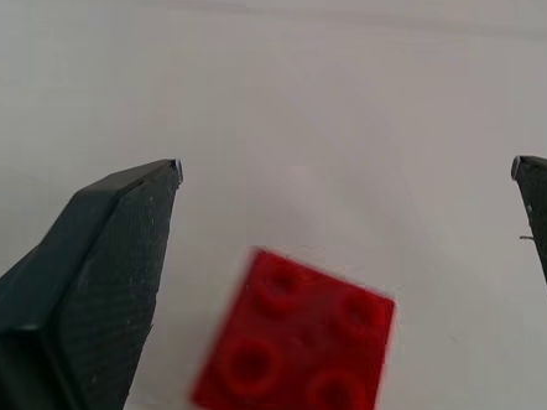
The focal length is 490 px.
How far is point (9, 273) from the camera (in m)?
0.062
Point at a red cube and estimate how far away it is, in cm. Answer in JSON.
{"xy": [295, 364], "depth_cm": 9.8}
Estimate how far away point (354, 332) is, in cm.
10.4
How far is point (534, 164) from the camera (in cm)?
9.6
